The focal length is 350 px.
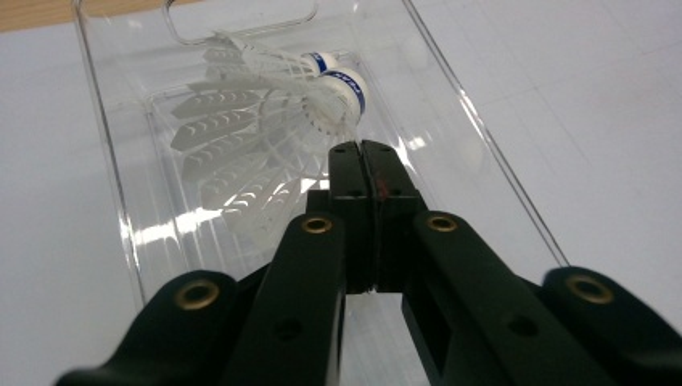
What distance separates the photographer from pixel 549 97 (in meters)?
0.273

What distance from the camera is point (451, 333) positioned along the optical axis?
0.064 m

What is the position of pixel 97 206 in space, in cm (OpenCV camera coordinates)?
(-14.0, 0.8, 19.9)

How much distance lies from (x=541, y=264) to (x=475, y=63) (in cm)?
15.9

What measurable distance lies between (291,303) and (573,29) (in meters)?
0.364

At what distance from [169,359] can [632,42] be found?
415 millimetres

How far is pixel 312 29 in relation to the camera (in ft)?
0.876

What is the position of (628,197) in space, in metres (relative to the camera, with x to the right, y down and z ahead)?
(0.205, 0.002, 0.248)

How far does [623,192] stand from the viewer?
0.249 meters

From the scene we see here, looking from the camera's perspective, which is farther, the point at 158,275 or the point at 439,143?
the point at 439,143

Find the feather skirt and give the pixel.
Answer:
[234, 145]

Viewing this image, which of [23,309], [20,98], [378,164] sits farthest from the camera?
[20,98]

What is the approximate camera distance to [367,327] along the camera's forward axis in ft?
0.634

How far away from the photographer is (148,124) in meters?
0.221

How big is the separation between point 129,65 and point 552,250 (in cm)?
30.7

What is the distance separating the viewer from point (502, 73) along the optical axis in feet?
0.903

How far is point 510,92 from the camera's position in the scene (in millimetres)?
269

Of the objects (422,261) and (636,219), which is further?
(636,219)
